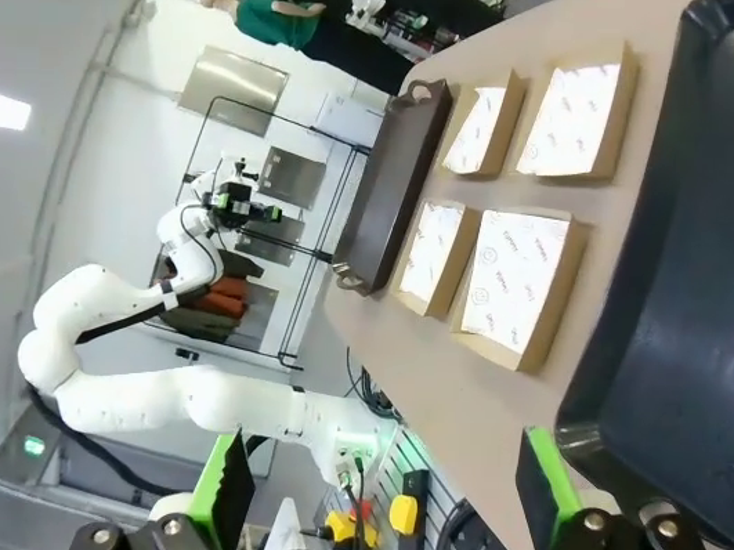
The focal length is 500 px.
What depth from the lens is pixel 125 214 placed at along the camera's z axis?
384.1 centimetres

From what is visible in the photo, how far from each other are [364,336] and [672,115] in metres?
0.610

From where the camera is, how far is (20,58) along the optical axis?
2294 mm

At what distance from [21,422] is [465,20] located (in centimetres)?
460.3

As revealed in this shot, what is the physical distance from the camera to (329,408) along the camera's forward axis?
957mm

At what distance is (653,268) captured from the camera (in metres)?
0.328

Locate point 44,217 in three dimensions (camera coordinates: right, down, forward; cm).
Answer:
(-265.1, -50.4, 352.9)

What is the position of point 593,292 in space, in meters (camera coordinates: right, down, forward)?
(0.190, 0.013, 0.391)

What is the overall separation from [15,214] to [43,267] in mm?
829

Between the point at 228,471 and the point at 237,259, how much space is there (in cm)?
412.2

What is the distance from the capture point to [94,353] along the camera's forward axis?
3.984 meters

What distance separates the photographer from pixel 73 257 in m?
3.779

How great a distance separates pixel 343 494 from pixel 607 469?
74.2cm

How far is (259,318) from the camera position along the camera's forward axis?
4274 mm

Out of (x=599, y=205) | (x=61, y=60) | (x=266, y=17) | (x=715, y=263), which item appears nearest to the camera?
(x=715, y=263)

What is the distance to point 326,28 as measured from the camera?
2.502 metres

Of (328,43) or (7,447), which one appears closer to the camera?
(328,43)

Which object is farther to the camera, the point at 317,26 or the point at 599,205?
the point at 317,26

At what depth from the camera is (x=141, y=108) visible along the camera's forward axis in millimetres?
3721

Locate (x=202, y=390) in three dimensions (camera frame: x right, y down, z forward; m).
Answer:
(-0.300, 0.208, 0.862)

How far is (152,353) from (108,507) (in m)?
1.476

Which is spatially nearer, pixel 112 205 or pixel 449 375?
pixel 449 375

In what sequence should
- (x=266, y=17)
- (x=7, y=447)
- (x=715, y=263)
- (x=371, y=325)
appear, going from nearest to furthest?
(x=715, y=263)
(x=371, y=325)
(x=266, y=17)
(x=7, y=447)
